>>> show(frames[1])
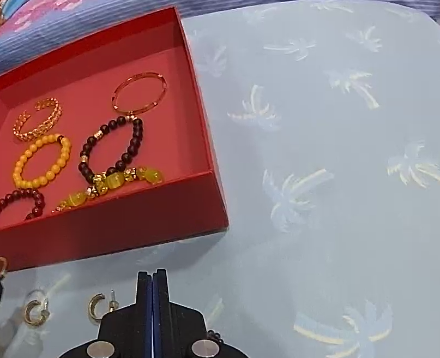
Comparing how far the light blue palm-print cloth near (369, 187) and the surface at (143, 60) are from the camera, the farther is the surface at (143, 60).
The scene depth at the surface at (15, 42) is 46.4 centimetres.
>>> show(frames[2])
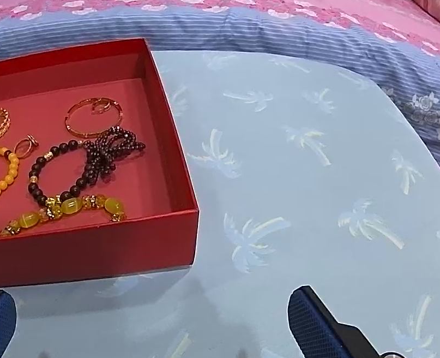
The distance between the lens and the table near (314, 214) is 23.6 centimetres.
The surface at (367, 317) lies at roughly 18.3 centimetres from the camera.
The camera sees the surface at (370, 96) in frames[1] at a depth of 24.6 centimetres.
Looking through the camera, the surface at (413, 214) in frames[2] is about 24.7 centimetres away.
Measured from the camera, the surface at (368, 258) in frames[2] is 21.3 centimetres away.
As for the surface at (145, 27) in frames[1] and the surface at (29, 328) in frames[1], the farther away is the surface at (145, 27) in frames[1].
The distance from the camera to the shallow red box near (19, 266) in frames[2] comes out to 15.5 centimetres.
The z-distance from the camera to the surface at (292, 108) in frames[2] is 33.4 centimetres.
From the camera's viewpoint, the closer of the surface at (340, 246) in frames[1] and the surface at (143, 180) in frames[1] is the surface at (340, 246) in frames[1].
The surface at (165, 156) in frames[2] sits 25.2 centimetres from the camera.
